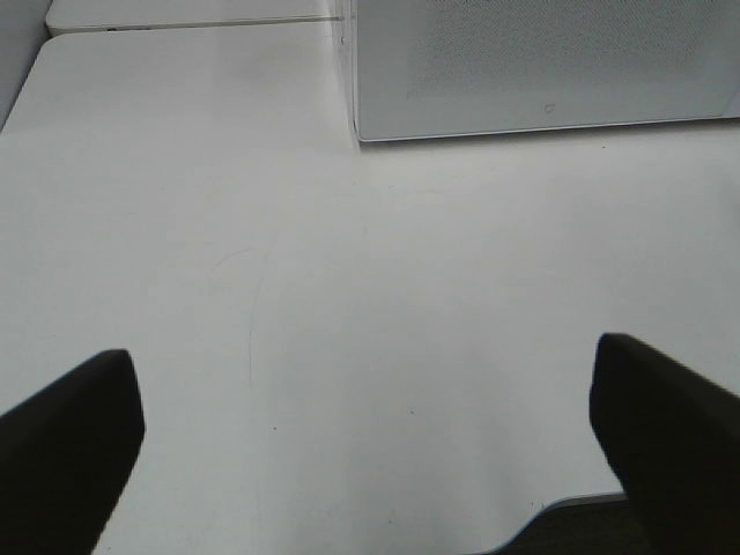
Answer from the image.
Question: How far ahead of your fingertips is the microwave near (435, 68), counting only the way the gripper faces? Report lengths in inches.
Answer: About 16.0 in along the axis.

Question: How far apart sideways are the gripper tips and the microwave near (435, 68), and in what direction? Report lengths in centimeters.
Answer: That's 6.3 cm right.

